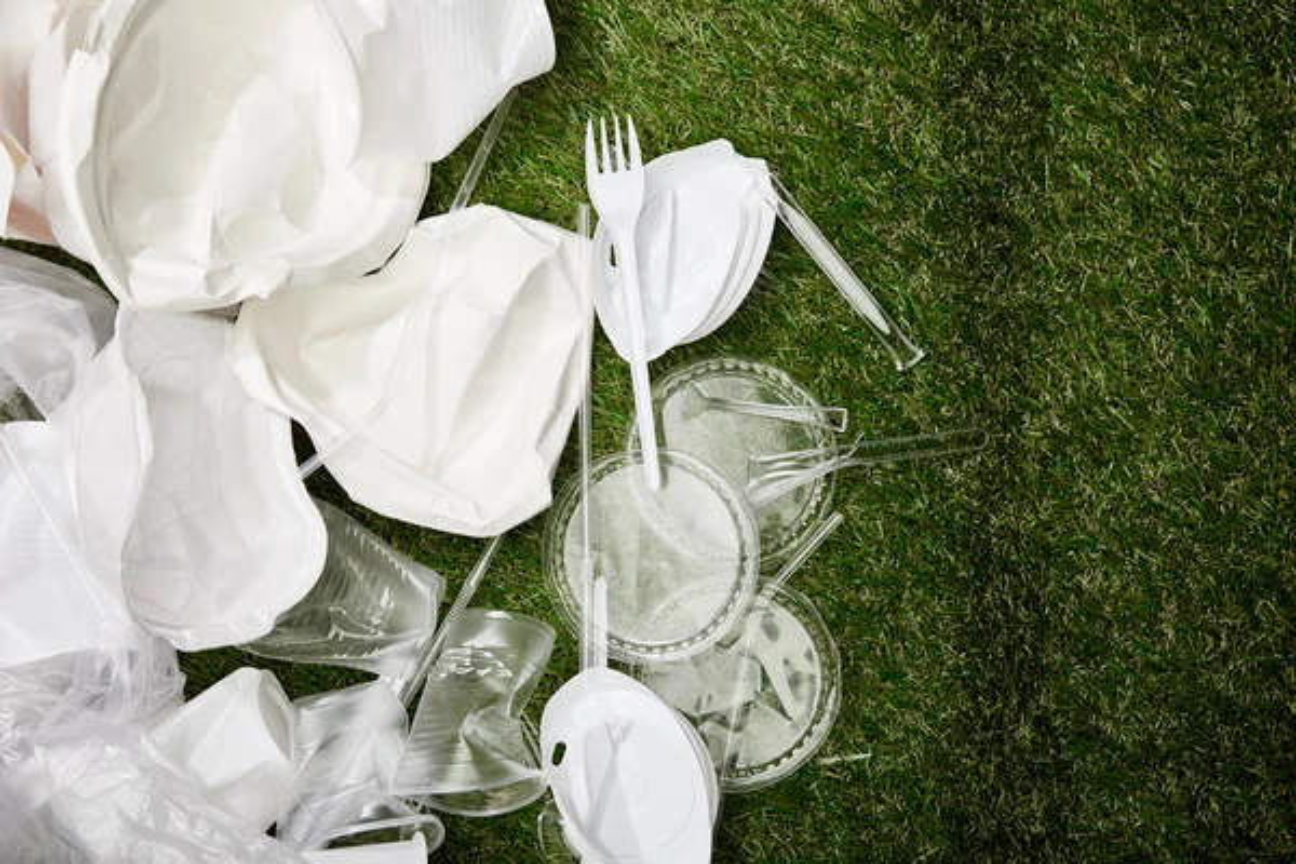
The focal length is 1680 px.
1. Sanity check: how long is the transparent plastic straw located at <586, 446> really?
20.6 centimeters
2. how wide would u say the plastic cup lid located at <655, 554> is
9.5 centimeters
3. Roughly how far is the plastic cup lid located at <655, 554> from the white plastic fork located at <621, 225> in the actual scene?
14.8 centimeters
4. Distance of the plastic cup lid located at <655, 554> from the lens?
75.4 centimeters
5. What's the real length of the white plastic fork located at <621, 225>, longest dimension?
16.1 centimeters
